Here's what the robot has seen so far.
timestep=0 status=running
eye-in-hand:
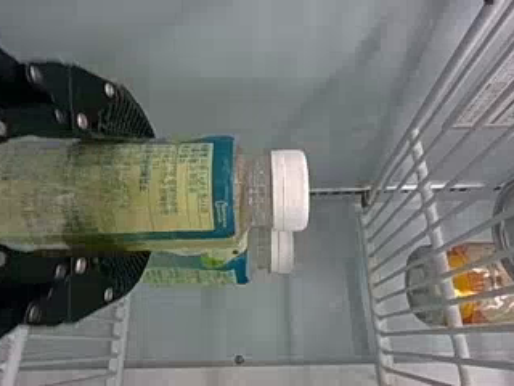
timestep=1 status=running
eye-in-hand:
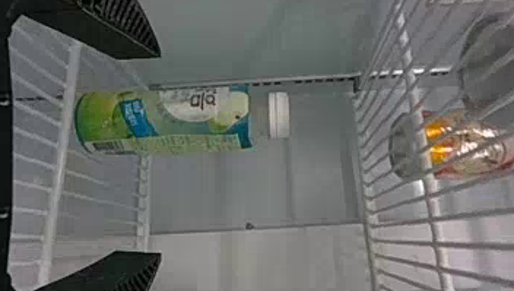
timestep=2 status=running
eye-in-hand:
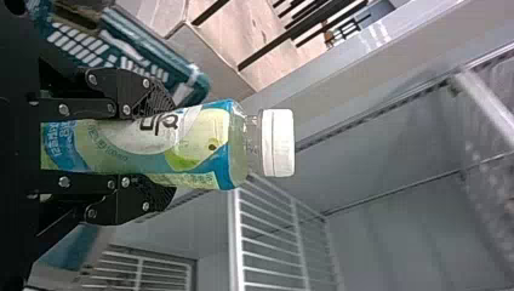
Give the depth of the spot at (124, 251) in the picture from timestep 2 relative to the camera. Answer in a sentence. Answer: The z-distance from the camera to the spot at (124, 251) in the picture from timestep 2 is 65.3 cm.
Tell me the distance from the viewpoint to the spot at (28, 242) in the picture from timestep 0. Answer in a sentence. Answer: As far as I can tell, the spot at (28, 242) in the picture from timestep 0 is 15.2 cm from the camera.
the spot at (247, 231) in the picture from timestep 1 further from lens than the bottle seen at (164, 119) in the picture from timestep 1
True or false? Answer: true
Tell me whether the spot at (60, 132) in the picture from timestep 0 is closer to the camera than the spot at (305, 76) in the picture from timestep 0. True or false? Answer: true
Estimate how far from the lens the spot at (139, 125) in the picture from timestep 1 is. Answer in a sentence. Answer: From the lens, the spot at (139, 125) in the picture from timestep 1 is about 26.4 cm away.
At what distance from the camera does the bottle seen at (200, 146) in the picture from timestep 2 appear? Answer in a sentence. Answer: Measured from the camera, the bottle seen at (200, 146) in the picture from timestep 2 is 14.2 cm away.
